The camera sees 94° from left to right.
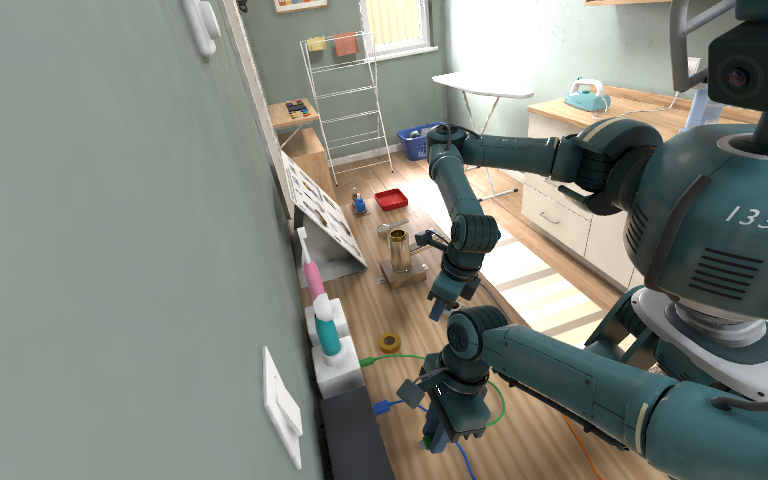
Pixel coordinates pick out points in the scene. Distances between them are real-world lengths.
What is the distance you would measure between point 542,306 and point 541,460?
1.532m

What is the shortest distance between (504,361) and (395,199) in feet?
3.330

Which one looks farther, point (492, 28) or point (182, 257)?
point (492, 28)

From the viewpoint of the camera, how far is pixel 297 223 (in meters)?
1.258

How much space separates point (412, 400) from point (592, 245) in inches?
76.04

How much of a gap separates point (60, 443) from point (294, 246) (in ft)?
3.602

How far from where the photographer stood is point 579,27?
2221 millimetres

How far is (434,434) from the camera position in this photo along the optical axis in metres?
0.556

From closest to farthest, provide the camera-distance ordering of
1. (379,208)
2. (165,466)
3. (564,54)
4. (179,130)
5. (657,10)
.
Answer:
1. (165,466)
2. (179,130)
3. (379,208)
4. (657,10)
5. (564,54)

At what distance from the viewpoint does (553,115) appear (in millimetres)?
1988

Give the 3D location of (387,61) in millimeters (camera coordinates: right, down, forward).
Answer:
(37, -1872, 3805)

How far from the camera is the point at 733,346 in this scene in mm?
641

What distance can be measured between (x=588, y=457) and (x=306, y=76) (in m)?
3.831

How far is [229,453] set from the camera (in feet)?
0.690

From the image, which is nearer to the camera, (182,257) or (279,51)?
(182,257)

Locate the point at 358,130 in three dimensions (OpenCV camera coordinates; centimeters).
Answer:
(-28.6, -122.9, 407.2)

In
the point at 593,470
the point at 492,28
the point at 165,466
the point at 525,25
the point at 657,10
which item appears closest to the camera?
the point at 165,466

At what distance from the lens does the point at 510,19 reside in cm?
279.6

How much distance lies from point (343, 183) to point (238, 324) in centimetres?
349.9

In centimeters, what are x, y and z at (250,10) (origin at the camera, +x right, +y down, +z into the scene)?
(-119.7, -205.8, 325.4)

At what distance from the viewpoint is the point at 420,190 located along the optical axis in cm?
336.0

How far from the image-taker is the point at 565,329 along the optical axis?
1816 millimetres
